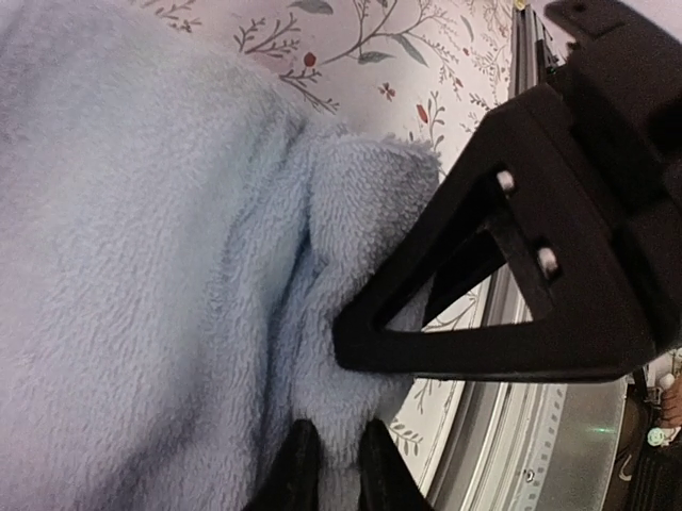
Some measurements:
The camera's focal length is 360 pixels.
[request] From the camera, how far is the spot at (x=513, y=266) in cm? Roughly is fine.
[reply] 8 cm
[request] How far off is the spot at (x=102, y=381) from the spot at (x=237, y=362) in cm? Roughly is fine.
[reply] 4 cm
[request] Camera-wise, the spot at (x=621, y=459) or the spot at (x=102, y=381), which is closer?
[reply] the spot at (x=102, y=381)
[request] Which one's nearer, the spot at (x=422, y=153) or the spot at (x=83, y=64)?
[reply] the spot at (x=83, y=64)
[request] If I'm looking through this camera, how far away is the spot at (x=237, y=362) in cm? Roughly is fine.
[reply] 9 cm
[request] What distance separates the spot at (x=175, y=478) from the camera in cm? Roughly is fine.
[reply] 8 cm
